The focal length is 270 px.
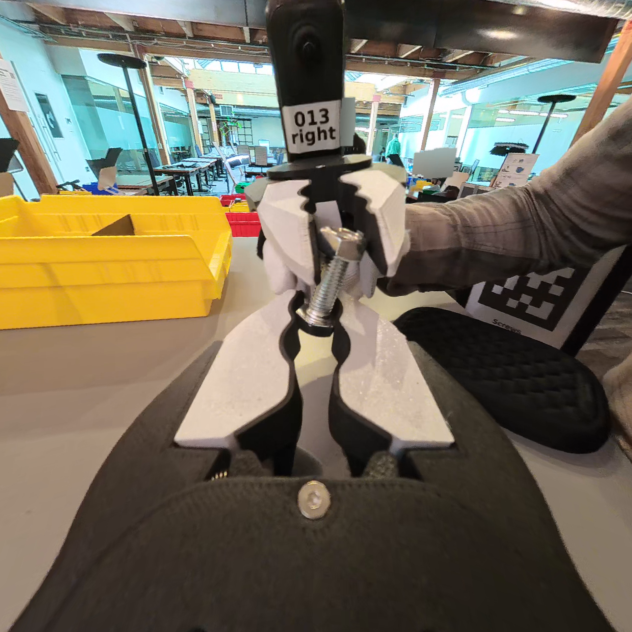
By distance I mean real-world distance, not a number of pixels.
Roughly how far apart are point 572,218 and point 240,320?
359 mm

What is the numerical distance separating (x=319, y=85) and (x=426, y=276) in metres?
0.19

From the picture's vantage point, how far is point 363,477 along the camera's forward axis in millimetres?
56

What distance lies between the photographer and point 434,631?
36 millimetres

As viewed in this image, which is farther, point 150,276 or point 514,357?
point 150,276

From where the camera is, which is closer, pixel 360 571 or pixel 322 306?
pixel 360 571

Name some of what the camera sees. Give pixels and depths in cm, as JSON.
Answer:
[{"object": "nut", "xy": [316, 319], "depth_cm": 10.5}, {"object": "grey desk", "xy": [85, 369], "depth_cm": 24.3}]

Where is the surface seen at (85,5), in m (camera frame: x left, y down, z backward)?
(2.381, -3.204, -2.738)

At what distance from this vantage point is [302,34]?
5.84 inches

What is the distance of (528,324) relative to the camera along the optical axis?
574 mm

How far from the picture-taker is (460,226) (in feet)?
0.83

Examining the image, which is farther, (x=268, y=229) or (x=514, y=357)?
(x=514, y=357)

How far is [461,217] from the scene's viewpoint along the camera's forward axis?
0.26 m

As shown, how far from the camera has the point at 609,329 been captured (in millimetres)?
2138

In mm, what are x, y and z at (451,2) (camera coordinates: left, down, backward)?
(-1566, -3629, -3073)

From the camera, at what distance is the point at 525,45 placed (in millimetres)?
3390

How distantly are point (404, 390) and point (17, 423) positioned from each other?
0.916ft

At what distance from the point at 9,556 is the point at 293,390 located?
18.9 centimetres
